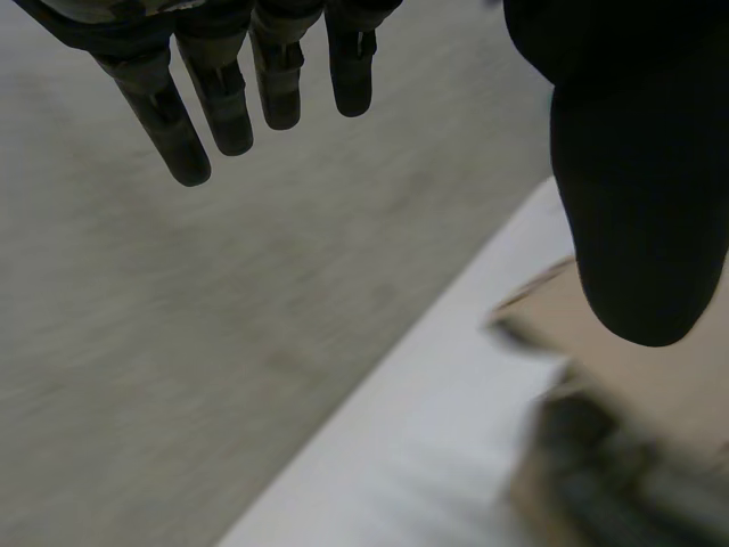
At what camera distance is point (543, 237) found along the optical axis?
0.627 metres

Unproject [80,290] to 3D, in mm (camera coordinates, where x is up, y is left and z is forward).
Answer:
(-15, 333, 517)

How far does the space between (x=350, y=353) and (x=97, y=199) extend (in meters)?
0.379

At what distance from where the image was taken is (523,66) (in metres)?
0.872

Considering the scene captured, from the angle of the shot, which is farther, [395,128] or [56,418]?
[395,128]

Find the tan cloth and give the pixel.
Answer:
[661,382]

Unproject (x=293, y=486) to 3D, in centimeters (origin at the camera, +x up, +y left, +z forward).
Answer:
(-25.1, 8.7, 53.5)

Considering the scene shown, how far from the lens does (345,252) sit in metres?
0.660

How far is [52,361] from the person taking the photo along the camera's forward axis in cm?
49.6

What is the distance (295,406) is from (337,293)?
0.166m

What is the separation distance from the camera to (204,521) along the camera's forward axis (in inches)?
20.98

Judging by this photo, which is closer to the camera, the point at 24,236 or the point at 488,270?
the point at 24,236

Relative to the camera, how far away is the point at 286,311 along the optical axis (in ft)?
2.007

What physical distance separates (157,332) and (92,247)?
12.5 cm

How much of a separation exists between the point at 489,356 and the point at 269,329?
29.2 centimetres

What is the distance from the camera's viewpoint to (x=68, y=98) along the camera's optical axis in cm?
54.1

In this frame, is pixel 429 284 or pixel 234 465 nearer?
pixel 234 465

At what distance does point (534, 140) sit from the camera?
33.63 inches
